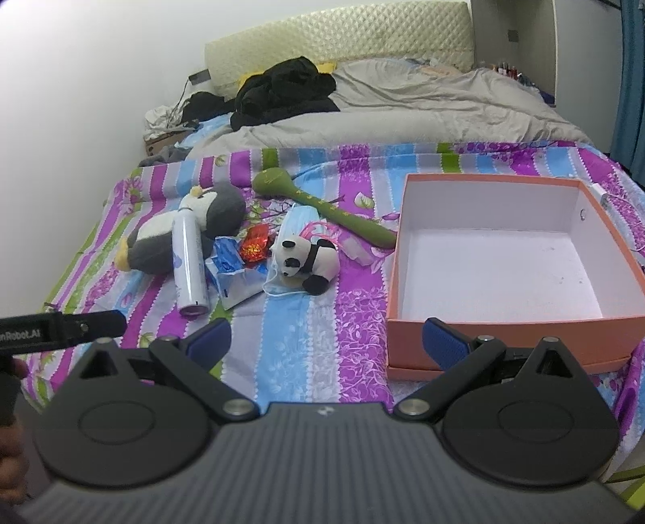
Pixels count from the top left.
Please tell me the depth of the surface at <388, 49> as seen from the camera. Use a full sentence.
The surface at <388, 49> appears at a camera distance of 157.4 centimetres.
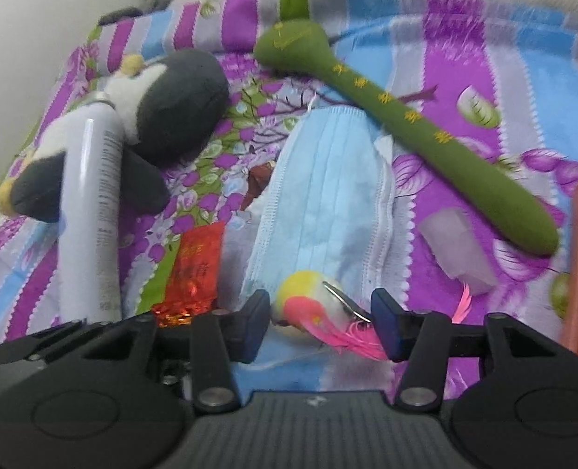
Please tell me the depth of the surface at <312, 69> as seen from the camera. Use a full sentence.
The surface at <312, 69> appears at a camera distance of 36.8 centimetres.
